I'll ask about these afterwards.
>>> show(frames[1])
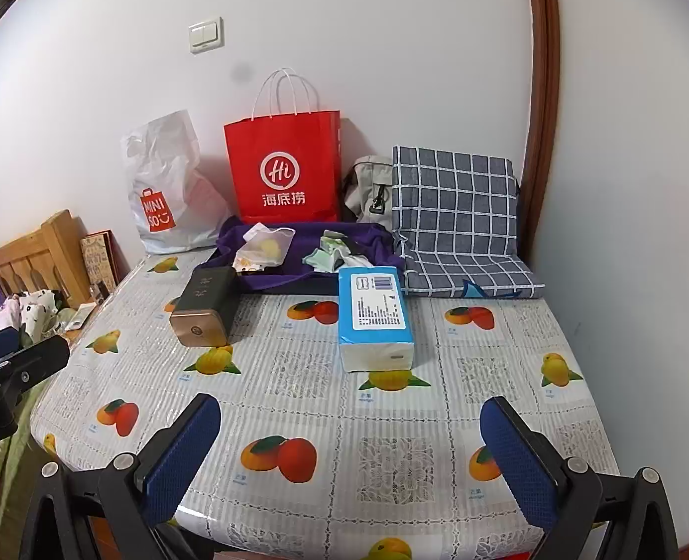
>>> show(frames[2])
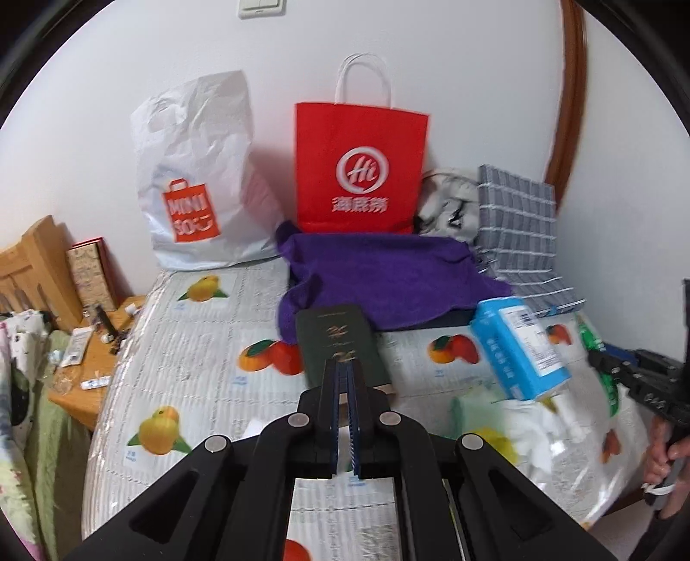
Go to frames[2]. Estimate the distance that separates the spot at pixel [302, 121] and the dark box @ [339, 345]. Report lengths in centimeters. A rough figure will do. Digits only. 34
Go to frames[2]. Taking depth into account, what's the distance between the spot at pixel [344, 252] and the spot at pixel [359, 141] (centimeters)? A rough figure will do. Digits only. 20
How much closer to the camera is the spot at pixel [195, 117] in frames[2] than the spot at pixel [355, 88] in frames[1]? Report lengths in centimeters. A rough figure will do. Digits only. 37
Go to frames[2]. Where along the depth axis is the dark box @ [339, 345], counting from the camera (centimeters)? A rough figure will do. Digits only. 26
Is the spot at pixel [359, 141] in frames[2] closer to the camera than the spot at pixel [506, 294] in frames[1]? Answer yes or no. yes
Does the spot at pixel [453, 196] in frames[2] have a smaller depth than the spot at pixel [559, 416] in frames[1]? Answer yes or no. no
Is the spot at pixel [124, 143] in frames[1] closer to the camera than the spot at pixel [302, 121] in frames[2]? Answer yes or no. no
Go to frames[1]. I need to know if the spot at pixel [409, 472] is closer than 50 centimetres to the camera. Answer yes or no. yes
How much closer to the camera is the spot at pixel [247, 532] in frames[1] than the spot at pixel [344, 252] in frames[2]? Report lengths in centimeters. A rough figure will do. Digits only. 27
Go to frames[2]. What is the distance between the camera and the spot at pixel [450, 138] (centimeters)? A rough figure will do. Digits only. 49
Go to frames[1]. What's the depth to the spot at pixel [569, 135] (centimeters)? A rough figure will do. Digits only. 50
